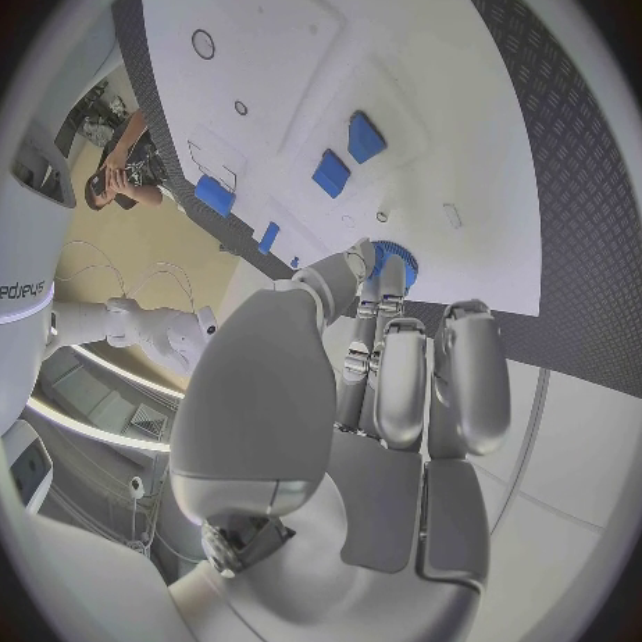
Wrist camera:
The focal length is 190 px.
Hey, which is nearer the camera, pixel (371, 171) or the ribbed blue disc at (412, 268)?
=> pixel (371, 171)
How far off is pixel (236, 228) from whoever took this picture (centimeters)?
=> 42.5 cm
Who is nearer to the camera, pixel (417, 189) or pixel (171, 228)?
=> pixel (417, 189)
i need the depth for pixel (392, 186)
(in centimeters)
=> 12.0 cm
